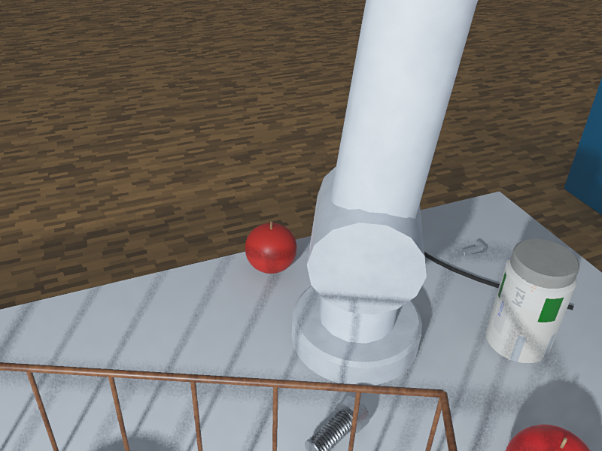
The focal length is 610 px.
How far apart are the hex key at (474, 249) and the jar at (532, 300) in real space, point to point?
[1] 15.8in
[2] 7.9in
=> [2]
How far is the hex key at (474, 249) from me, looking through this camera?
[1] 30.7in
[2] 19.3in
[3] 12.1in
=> [1]
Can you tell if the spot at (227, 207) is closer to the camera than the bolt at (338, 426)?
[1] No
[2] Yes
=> [1]
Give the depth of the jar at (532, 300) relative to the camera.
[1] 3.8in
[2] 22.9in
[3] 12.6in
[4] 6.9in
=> [2]
